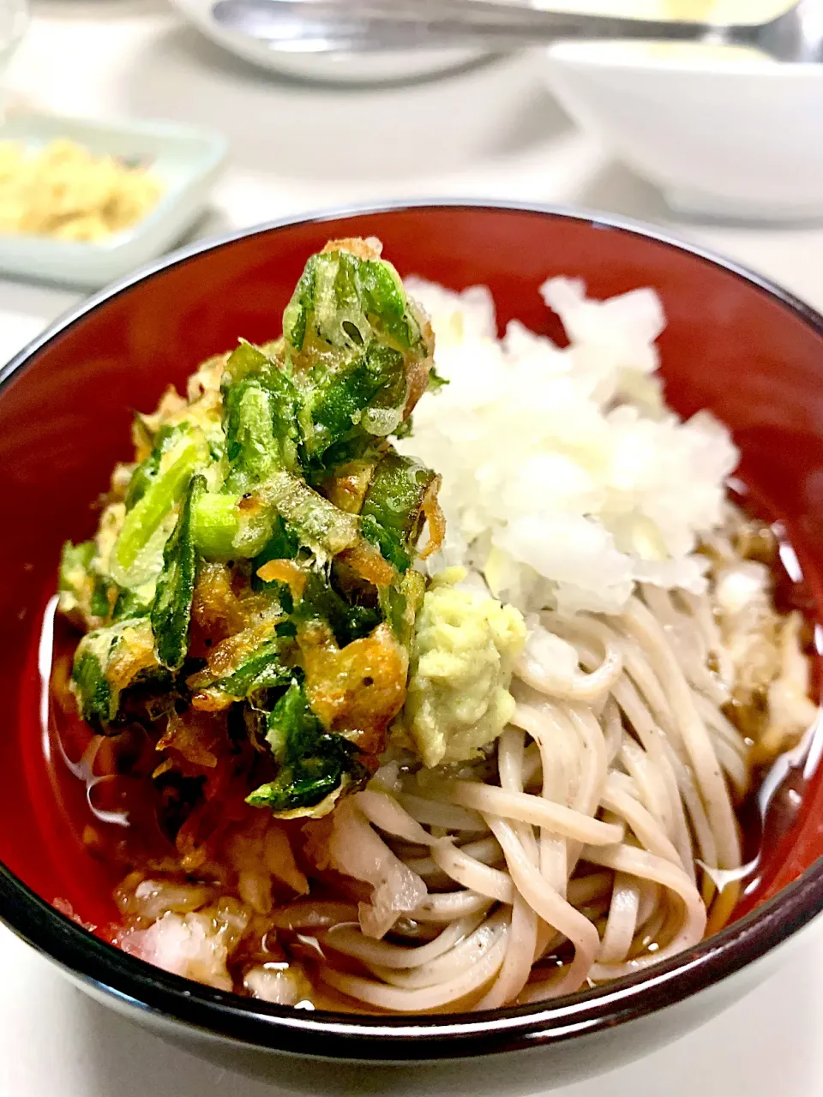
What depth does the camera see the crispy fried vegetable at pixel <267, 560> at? about 17.3 cm
